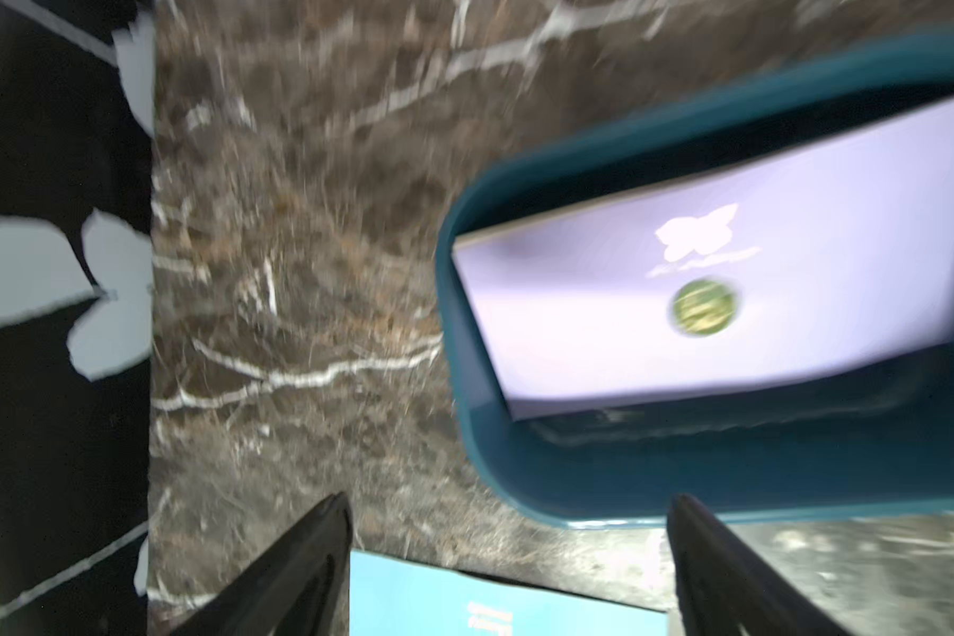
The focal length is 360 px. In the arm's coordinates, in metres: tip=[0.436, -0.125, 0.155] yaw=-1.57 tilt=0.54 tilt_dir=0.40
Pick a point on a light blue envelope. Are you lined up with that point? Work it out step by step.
Light blue envelope: at (430, 594)
Spot straight below the gripper: (548, 402)
Offset right in the picture ≈ -0.086 m
Offset up in the picture ≈ -0.133 m
Picture right, in the arm's axes = (cos(yaw), sin(yaw)) = (cos(-1.57), sin(-1.57)) = (0.001, -1.000)
Picture up, in the arm's axes = (-sin(yaw), cos(yaw)) = (1.000, 0.001)
Move = offset right × picture right + offset up × picture up = -0.086 × (0.001, -1.000) + (-0.133) × (1.000, 0.001) = (-0.133, 0.086) m
Target = tip + move = (0.436, -0.125) + (-0.133, 0.086) = (0.303, -0.039) m
Length of the move = √((-0.133)² + 0.086²) = 0.158 m
Lined up (within 0.02 m)? 0.158 ≥ 0.02, so no
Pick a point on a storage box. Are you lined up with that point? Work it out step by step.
Storage box: at (715, 467)
Spot straight below the gripper: (548, 402)
Offset right in the picture ≈ 0.086 m
Offset up in the picture ≈ -0.022 m
Picture right, in the arm's axes = (cos(yaw), sin(yaw)) = (cos(-1.57), sin(-1.57)) = (0.001, -1.000)
Picture up, in the arm's axes = (-sin(yaw), cos(yaw)) = (1.000, 0.001)
Move = offset right × picture right + offset up × picture up = 0.086 × (0.001, -1.000) + (-0.022) × (1.000, 0.001) = (-0.022, -0.086) m
Target = tip + move = (0.436, -0.125) + (-0.022, -0.086) = (0.414, -0.211) m
Length of the move = √((-0.022)² + (-0.086)²) = 0.089 m
Lined up (within 0.02 m)? 0.089 ≥ 0.02, so no
